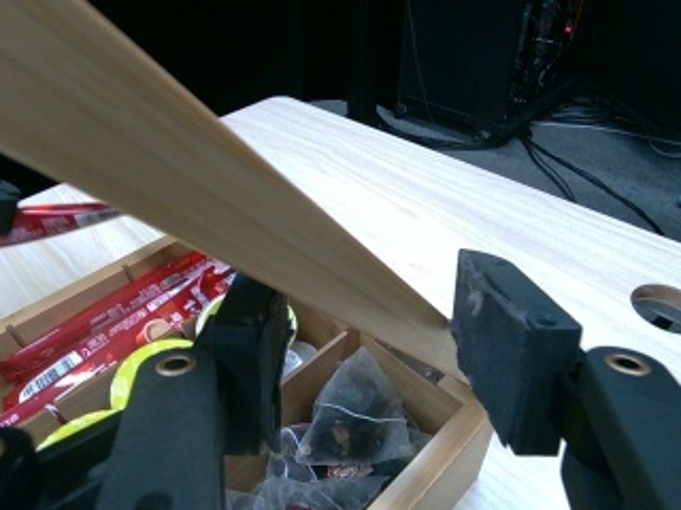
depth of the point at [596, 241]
0.407 metres.

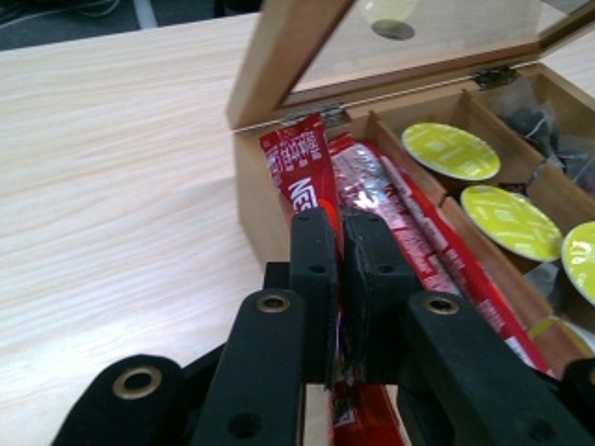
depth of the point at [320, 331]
0.080 metres.

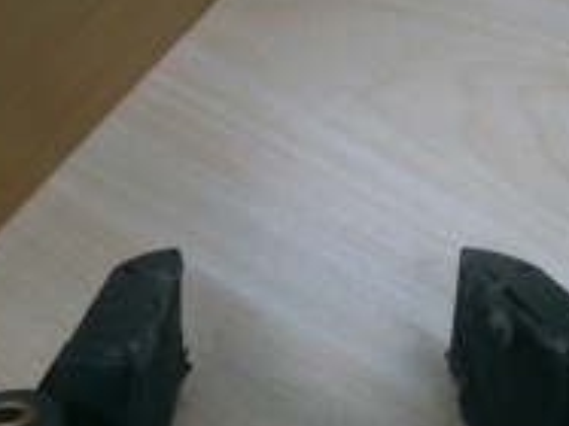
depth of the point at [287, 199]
0.130 metres.

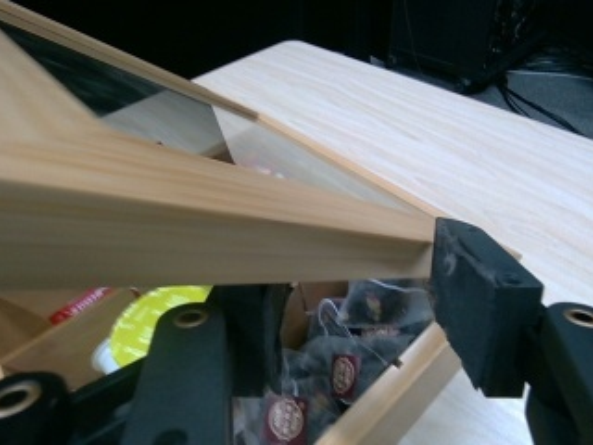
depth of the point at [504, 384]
0.073 metres.

